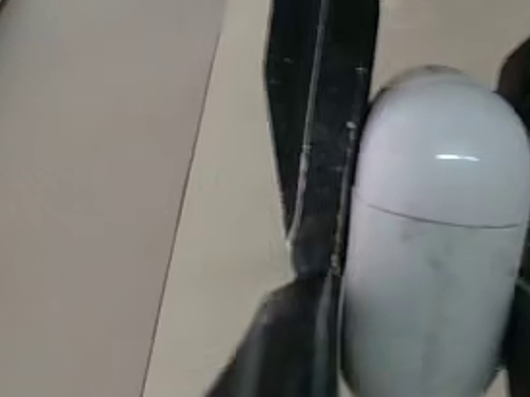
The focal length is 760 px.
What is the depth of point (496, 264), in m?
0.085
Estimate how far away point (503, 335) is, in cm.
9.0
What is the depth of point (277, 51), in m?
0.105
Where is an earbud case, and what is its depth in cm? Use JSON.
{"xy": [434, 227], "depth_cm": 8.2}
